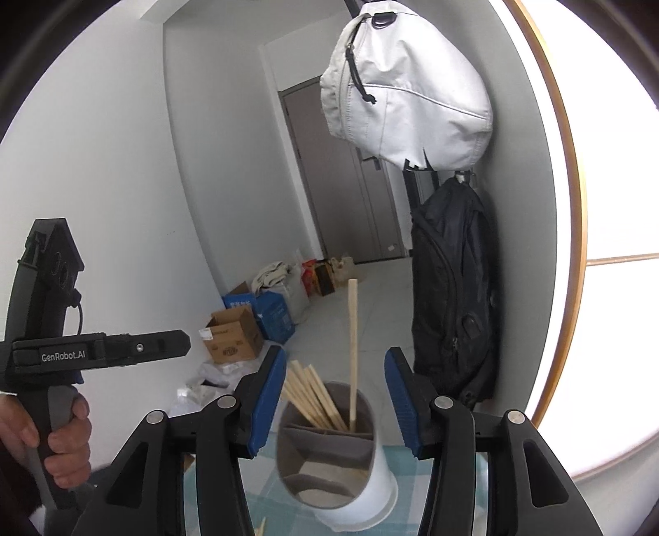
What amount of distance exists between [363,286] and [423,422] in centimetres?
193.3

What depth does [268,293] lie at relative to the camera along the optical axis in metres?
1.505

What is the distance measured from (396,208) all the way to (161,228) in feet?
6.378

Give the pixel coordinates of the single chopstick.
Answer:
(353,351)

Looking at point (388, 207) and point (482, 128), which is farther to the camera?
point (388, 207)

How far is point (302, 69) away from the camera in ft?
6.122

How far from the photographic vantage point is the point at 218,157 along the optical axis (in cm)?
143.7

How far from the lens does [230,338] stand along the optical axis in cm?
113.1

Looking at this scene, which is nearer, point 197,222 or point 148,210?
point 148,210

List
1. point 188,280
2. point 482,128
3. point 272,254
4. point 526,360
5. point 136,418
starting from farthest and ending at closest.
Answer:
1. point 272,254
2. point 188,280
3. point 136,418
4. point 526,360
5. point 482,128

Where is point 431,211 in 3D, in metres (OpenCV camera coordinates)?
(0.155, -0.122, 0.380)

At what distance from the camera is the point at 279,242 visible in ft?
6.786

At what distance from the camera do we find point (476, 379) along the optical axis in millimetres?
367

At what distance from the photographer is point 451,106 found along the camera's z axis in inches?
8.03

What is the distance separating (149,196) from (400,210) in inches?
79.70

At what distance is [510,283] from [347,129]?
30.5 cm

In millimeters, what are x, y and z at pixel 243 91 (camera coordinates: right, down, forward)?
(-817, -1703, 1633)

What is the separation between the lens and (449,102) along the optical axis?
7.93 inches
